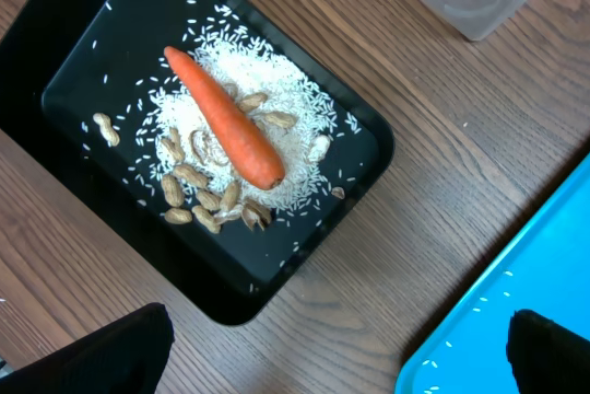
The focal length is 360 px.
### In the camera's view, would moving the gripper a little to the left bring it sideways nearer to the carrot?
yes

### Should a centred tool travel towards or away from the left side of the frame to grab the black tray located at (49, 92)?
towards

